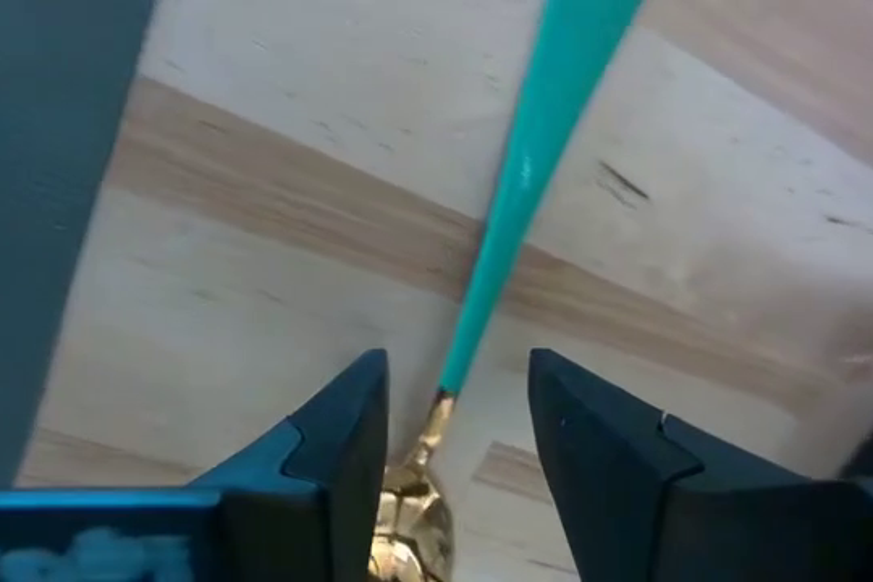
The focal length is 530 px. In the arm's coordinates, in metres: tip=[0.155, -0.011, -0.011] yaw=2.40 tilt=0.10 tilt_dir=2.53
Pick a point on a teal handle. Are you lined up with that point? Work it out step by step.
Teal handle: pixel (582, 26)
Where the gripper would land: (471, 374)
Error right in the image ≈ 0.016 m
Error up in the image ≈ 0.065 m
Image right, in the arm's axes = (cos(yaw), sin(yaw)) = (cos(2.40), sin(2.40)) = (-0.737, 0.675)
Image up, in the arm's axes = (-sin(yaw), cos(yaw)) = (-0.675, -0.737)
Move = error right · image right + error up · image up = 0.016 · (-0.737, 0.675) + 0.065 · (-0.675, -0.737) = (-0.056, -0.037) m
New position = tip + move = (0.155, -0.011) + (-0.056, -0.037) = (0.099, -0.048) m
Distance to move = √((-0.056)² + (-0.037)²) = 0.067 m
Lined up (within 0.02 m)? 0.067 ≥ 0.02, so no
